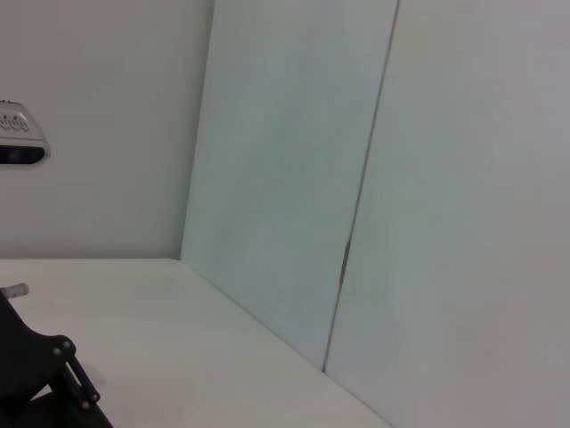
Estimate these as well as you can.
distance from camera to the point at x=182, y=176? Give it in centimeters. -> 90.9cm
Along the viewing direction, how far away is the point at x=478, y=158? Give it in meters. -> 0.495m
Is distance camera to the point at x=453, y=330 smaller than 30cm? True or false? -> False
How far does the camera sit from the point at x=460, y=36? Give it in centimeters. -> 51.3cm
